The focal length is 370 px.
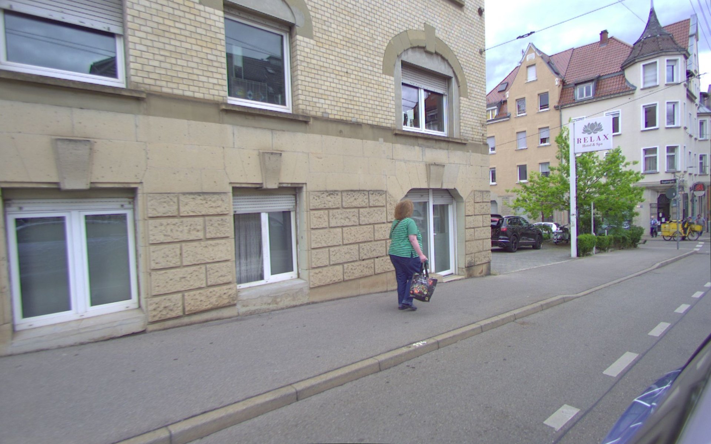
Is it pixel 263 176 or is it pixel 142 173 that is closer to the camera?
pixel 142 173

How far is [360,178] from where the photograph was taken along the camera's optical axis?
22.2 ft

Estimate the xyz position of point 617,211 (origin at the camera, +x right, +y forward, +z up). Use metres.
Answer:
(13.24, 18.25, 0.30)

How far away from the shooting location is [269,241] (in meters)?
5.90

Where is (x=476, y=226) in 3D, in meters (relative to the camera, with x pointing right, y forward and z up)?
(3.19, 9.33, -0.22)

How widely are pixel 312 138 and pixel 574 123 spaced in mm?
12807

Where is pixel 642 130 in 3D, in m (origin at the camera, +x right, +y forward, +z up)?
(22.97, 28.93, 6.64)

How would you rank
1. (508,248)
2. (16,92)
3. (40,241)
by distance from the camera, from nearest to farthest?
1. (16,92)
2. (40,241)
3. (508,248)

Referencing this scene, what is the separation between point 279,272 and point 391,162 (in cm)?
299

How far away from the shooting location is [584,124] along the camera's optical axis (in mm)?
14158

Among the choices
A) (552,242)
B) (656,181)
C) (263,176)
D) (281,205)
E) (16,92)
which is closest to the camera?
(16,92)

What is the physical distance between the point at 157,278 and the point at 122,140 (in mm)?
1639

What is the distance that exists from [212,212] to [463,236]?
625 cm

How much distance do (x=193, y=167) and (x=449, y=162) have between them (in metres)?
5.70

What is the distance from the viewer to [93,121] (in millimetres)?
4136

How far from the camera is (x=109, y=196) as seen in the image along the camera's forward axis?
4470 millimetres

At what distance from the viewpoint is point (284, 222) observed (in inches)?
248

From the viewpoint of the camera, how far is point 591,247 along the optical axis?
1494cm

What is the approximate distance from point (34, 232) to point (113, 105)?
5.32ft

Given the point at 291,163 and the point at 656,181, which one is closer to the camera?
the point at 291,163

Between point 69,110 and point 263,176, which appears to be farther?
point 263,176

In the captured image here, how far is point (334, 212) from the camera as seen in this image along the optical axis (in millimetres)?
6305

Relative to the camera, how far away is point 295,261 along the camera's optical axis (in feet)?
20.1
